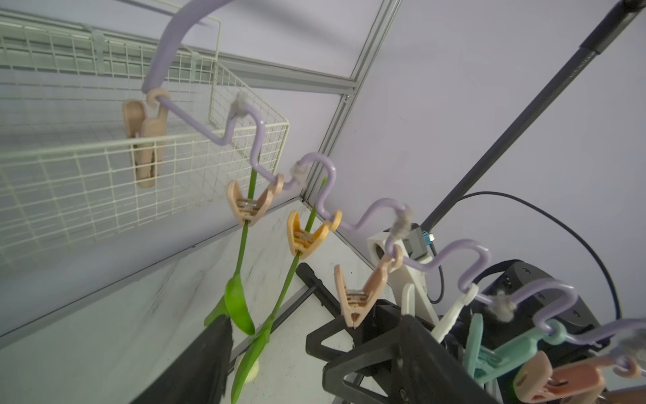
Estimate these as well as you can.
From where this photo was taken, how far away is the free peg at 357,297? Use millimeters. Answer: 168mm.
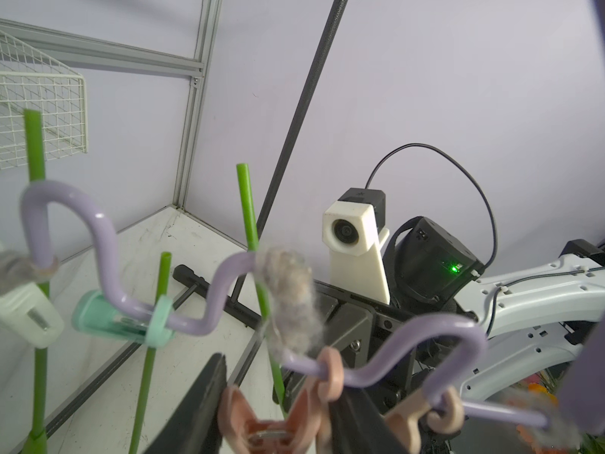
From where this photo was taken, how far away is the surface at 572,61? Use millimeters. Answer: 502mm.
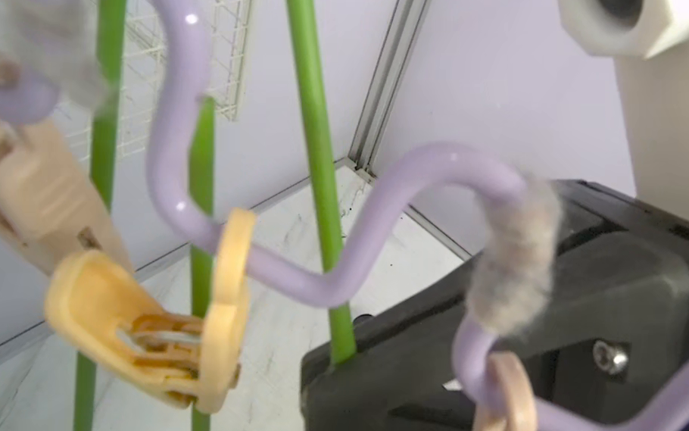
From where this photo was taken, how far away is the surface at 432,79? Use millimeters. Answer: 704mm.
